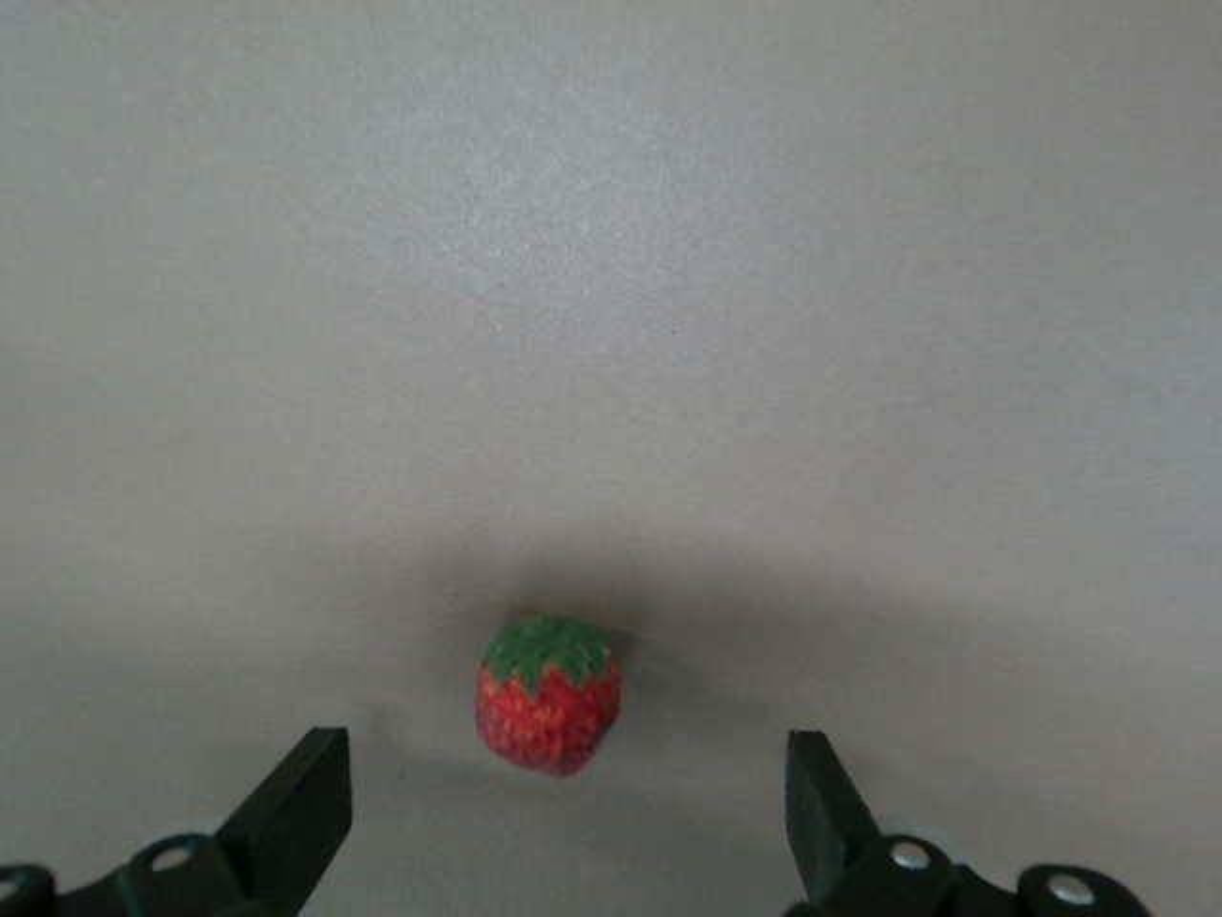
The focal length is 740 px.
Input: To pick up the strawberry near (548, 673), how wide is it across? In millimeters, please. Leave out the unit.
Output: 30
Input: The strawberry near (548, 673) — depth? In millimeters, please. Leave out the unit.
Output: 151
